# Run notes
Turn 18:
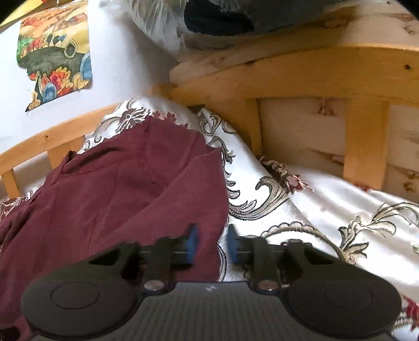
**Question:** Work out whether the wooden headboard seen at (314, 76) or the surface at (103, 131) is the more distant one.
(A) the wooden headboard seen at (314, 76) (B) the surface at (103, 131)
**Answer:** B

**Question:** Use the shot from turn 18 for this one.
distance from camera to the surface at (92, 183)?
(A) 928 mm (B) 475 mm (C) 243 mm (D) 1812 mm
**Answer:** C

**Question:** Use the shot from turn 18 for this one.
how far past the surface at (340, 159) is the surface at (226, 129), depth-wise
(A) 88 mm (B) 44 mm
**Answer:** A

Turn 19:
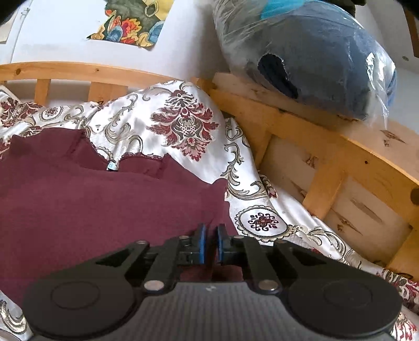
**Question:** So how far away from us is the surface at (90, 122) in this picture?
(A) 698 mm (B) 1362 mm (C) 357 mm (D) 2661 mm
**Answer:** C

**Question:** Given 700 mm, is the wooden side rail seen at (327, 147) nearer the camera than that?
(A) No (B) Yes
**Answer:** B

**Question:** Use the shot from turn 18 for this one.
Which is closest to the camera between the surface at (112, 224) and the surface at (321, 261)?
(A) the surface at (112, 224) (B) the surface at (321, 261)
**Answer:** B

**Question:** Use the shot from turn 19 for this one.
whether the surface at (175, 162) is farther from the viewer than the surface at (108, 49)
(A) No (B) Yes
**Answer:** A

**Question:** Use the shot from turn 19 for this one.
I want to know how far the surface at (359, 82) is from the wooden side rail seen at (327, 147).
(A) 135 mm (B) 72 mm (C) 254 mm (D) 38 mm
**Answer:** A

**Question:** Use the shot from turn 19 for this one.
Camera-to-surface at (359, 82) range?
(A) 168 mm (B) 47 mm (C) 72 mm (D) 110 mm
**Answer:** A

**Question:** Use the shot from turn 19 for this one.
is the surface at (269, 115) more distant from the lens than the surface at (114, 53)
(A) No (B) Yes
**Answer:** A

